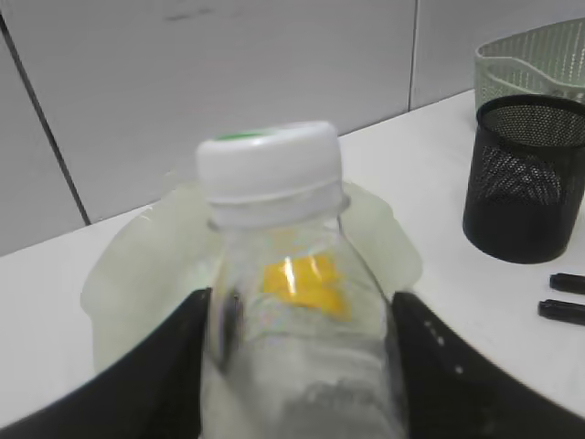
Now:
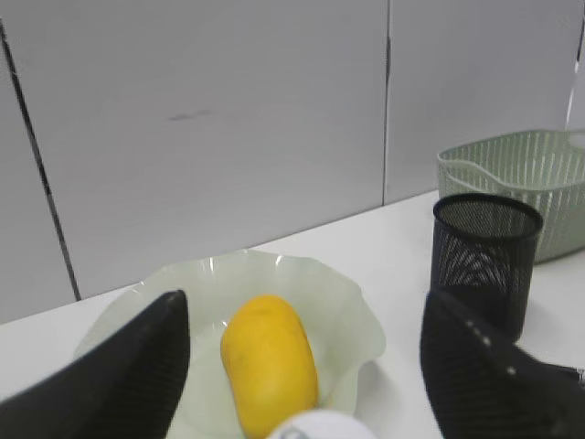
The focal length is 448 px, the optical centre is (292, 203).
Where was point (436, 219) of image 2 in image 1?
[479, 126]
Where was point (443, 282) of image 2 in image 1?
[484, 195]
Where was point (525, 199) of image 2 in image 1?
[579, 99]
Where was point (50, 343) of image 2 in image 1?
[63, 270]
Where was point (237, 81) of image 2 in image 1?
out of view
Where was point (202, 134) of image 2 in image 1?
[205, 35]
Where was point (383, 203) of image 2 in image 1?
[409, 108]
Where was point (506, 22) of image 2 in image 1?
out of view
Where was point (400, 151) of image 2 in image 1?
[431, 48]
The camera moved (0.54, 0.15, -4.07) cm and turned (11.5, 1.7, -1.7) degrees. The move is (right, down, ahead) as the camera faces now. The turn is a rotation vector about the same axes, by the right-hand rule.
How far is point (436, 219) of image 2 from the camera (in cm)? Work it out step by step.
Same point in image 1: (479, 126)
Lens distortion: small
Without the rotation = (479, 126) rotated by (-11.5, -1.7, 1.7) degrees = (462, 222)
Parallax in x = 462 - 436 = 26 px
Pixels from centre = 462 - 292 = 170 px
Depth = (focal length * move right - pixels from centre * move ahead) / parallax = (448 * 0.54 - 170 * (-4.07)) / 26 = (241.92 - (-691.9)) / 26 = 933.82 / 26 = 35.9 cm
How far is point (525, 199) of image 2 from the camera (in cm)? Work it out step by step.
Same point in image 1: (579, 99)
Lens distortion: small
Without the rotation = (579, 99) rotated by (-11.5, -1.7, 1.7) degrees = (556, 200)
Parallax in x = 556 - 525 = 31 px
Pixels from centre = 556 - 292 = 264 px
Depth = (focal length * move right - pixels from centre * move ahead) / parallax = (448 * 0.54 - 264 * (-4.07)) / 31 = (241.92 - (-1074.48)) / 31 = 1316.4 / 31 = 42.5 cm
